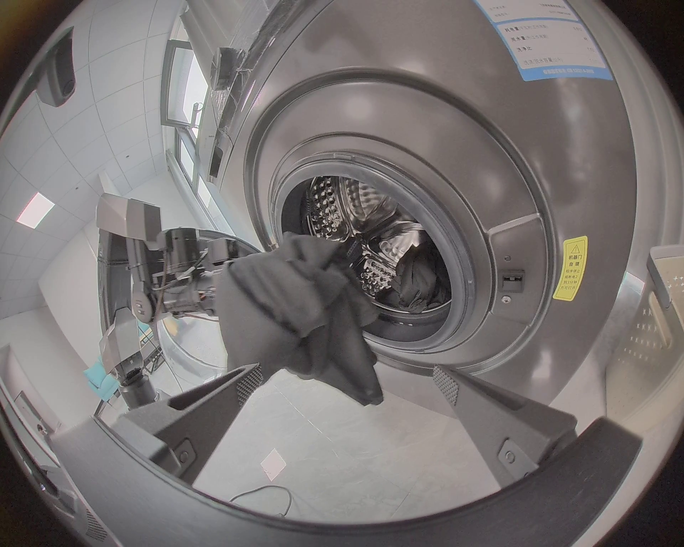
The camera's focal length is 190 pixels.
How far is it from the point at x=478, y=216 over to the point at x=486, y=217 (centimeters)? 0.6
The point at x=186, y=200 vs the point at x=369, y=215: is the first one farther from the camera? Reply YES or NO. YES
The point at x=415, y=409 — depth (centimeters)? 43.1
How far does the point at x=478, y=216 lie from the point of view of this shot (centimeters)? 11.2
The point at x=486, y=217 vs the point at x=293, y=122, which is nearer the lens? point at x=486, y=217
